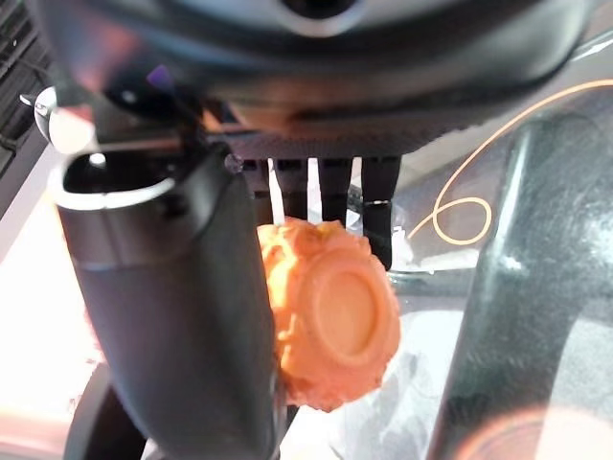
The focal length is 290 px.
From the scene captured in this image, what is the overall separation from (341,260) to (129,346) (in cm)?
6.1

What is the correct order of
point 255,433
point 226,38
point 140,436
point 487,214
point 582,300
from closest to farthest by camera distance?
point 226,38 < point 255,433 < point 140,436 < point 582,300 < point 487,214

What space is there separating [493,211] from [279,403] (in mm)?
277

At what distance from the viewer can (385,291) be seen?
0.327 ft

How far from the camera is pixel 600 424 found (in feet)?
0.490

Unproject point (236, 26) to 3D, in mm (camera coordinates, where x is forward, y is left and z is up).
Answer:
(39, 9, 28)

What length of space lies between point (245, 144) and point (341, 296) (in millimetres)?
53

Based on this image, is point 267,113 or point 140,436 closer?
point 267,113

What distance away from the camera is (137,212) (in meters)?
0.043

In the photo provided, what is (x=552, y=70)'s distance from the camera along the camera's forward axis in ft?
0.156

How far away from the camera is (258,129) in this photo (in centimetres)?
5.4

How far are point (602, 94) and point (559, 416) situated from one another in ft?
0.766

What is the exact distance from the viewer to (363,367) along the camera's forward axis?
93 mm

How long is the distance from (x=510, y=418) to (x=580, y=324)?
2.97 inches

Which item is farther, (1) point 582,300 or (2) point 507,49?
(1) point 582,300

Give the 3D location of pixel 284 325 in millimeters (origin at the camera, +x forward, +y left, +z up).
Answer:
(82, 6, -25)

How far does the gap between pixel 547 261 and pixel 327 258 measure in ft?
0.696

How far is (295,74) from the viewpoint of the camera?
4.4 cm

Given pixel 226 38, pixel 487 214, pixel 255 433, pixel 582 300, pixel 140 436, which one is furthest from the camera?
pixel 487 214

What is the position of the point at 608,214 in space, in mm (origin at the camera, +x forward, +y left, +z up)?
(187, -200, 14)

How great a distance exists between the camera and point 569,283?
7.62 inches

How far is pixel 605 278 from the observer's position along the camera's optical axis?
17.6 cm

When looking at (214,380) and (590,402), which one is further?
(590,402)
